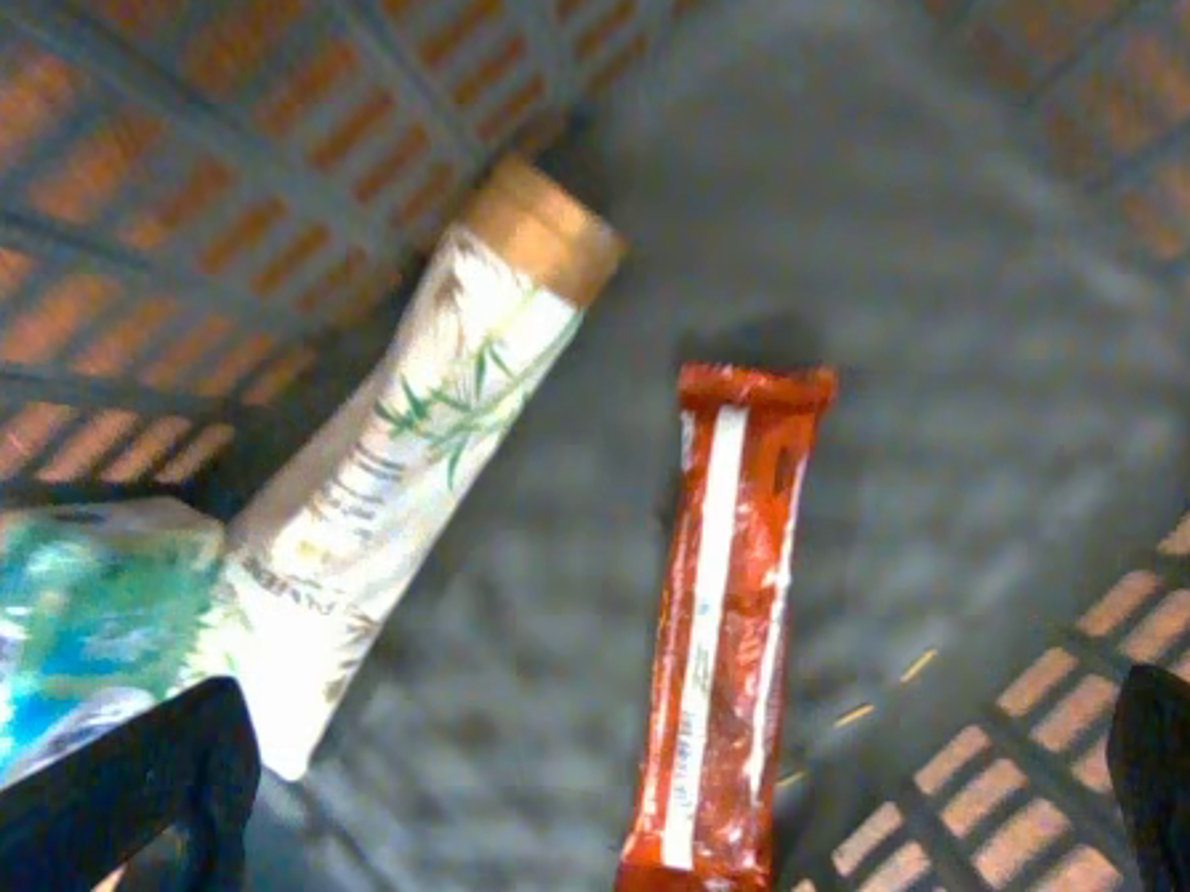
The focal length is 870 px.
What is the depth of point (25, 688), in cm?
21.8
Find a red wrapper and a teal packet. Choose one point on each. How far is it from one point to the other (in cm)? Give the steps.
Red wrapper: at (696, 848), depth ≈ 27.2 cm
Teal packet: at (81, 640), depth ≈ 22.3 cm
Difference across the image ≈ 17.8 cm
Depth difference = 27.2 − 22.3 = 4.9 cm
Total distance = √(difference across the image² + depth difference²) = √(17.8² + 4.9²) = 18.5 cm
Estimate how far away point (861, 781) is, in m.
0.291
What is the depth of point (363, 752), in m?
0.297
